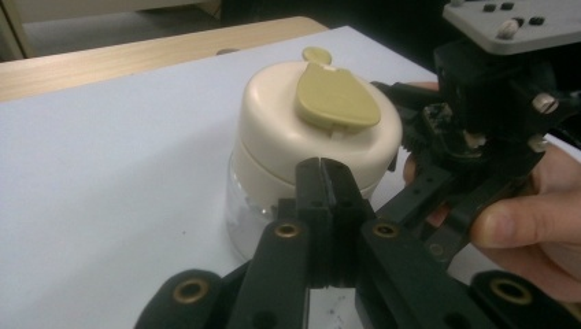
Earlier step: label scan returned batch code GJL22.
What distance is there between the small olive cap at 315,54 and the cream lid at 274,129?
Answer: 80 mm.
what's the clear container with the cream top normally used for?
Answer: Holding drinks or other contents
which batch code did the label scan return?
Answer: GJL22
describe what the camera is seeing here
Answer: A black gripper is in front of a clear container with a cream and olive top on a white surface, while a hand holds another black mechanism at the right.
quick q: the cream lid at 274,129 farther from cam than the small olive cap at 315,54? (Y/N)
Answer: N.
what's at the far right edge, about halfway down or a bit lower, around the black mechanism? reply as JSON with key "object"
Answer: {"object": "human hand"}
